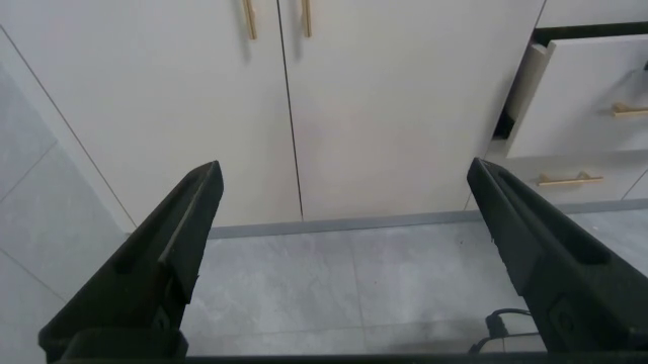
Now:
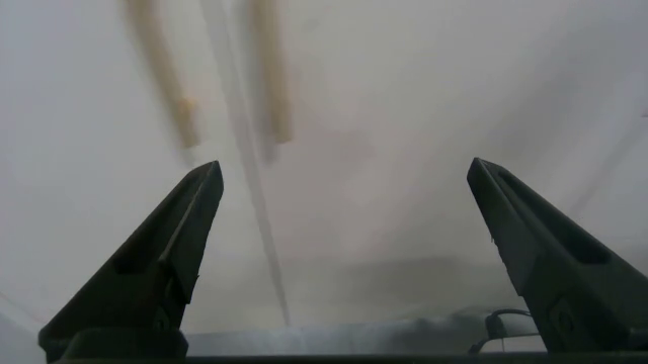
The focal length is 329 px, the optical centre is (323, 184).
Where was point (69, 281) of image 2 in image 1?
[181, 152]
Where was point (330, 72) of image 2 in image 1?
out of view
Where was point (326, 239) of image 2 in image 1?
[352, 120]
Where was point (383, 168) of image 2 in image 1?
[388, 60]
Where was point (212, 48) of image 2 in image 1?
out of view
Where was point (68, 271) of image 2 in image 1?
[183, 142]
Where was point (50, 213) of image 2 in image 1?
[186, 90]
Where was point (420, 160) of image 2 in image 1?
[411, 55]
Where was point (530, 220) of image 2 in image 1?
on the gripper
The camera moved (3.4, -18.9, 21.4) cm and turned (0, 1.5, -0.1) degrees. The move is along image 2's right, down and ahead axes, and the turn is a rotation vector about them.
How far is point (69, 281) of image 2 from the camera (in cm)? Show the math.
Match in image 1: (181, 152)
Lens distortion: small
With the camera's turn undone = (181, 152) rotated by (0, -1.5, 0.1) degrees = (171, 151)
Shift in y = 151 − 281 = -130 px
Pixels from centre = 151 − 184 = -33 px
Depth = (focal length × move down − pixels from centre × move ahead) / shift = (329 × (-18.9) − (-33) × 21.4) / (-130) = (-6218.1 − (-706.2)) / (-130) = -5511.9 / (-130) = 42.4 cm
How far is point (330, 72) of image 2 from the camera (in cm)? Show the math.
Match in image 1: out of view, so can't triangulate
Estimated depth ≈ 25.3 cm
